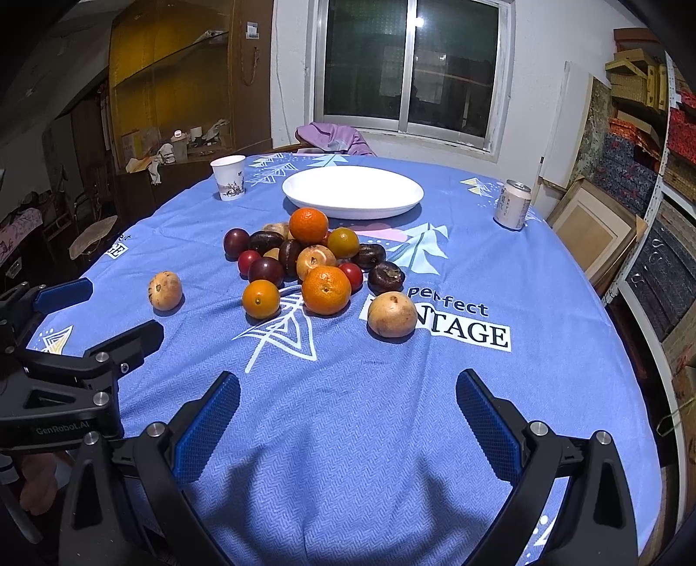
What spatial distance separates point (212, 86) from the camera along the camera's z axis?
45.11 inches

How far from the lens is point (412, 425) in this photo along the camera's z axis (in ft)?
0.60

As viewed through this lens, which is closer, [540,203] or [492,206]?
[492,206]

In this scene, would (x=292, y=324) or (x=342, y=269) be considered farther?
(x=342, y=269)

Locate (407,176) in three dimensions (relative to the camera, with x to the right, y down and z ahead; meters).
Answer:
(0.149, -0.310, 0.625)

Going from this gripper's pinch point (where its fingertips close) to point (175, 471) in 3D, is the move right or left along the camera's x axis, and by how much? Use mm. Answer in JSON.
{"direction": "left", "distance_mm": 51}

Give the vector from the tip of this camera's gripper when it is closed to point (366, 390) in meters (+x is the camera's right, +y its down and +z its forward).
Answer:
(0.012, 0.038, 0.077)

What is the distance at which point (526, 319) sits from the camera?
27.2 cm

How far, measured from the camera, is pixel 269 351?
22.4 centimetres

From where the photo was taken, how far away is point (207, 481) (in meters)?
0.14

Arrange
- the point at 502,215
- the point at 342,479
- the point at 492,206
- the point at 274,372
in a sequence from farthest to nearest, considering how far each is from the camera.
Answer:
the point at 492,206, the point at 502,215, the point at 274,372, the point at 342,479

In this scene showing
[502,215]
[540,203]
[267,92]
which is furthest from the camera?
[540,203]

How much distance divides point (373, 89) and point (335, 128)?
487mm

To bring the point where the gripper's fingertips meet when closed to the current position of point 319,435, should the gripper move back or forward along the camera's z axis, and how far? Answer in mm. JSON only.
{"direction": "forward", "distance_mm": 47}

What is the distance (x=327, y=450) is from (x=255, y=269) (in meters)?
0.19

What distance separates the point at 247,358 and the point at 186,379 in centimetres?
5.9

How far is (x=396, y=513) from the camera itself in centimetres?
13.3

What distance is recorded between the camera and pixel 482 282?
1.046ft

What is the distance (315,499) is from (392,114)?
5.810ft

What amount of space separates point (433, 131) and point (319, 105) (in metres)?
0.74

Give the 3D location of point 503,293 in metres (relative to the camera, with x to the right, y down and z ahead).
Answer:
(0.198, -0.005, 0.305)

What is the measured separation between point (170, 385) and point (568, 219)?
68.54 inches

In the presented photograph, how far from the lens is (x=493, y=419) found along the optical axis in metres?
0.07

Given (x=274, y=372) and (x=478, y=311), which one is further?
(x=478, y=311)

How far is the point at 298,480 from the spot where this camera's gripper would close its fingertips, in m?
0.10

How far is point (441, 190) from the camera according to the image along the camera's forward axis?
1.867 ft

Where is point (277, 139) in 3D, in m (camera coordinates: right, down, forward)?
(-0.463, -1.010, 1.465)
